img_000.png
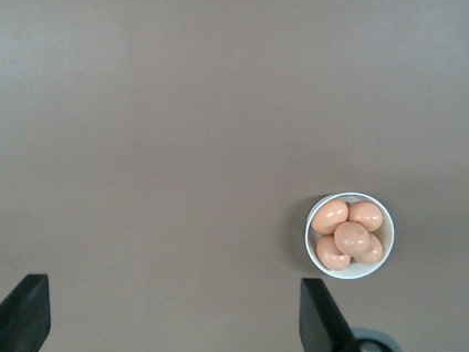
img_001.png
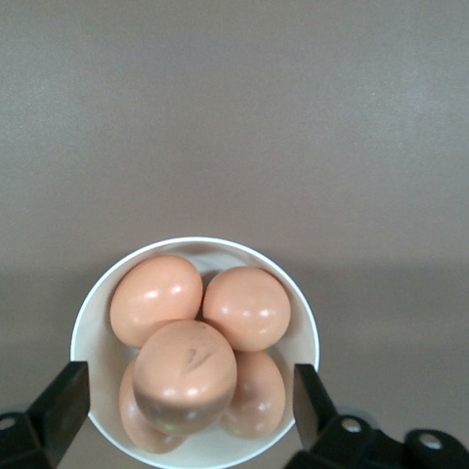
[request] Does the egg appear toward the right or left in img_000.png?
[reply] right
